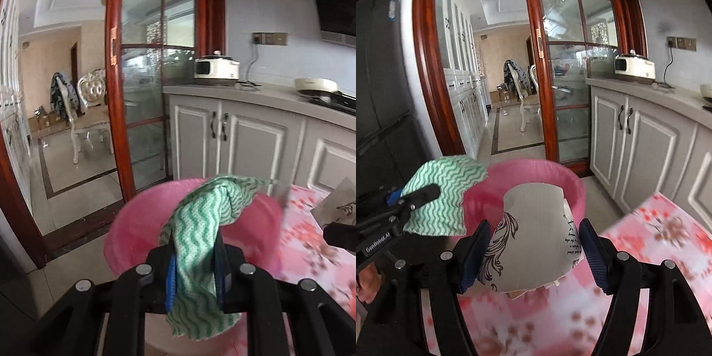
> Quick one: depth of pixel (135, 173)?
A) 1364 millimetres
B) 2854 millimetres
A
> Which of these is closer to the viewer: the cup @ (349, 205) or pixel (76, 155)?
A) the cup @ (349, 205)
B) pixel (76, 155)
A
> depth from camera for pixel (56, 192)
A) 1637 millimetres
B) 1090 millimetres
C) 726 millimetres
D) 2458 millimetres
A
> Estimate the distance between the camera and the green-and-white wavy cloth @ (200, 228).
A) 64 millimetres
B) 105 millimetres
B
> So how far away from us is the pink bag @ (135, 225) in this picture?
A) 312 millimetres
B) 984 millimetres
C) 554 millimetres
A
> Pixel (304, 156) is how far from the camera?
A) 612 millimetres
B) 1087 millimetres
A
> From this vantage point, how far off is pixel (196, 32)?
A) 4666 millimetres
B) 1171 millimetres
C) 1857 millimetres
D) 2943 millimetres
B
